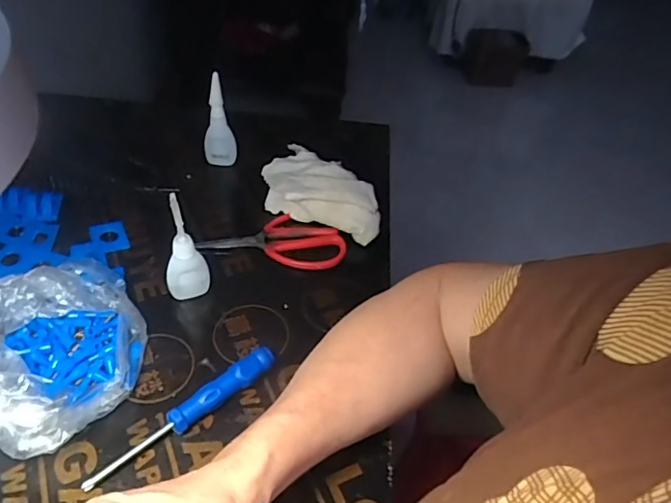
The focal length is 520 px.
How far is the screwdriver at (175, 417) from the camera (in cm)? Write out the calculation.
Edge pixels: (81, 490), (272, 352)
True size parallel to the image plane ≈ 16.9 cm
Apparent size = √((272 − 81)² + (490 − 352)²) = 236 px
Distance = focal length × true size ÷ apparent size = 520 × 16.9 ÷ 236 = 37.2 cm
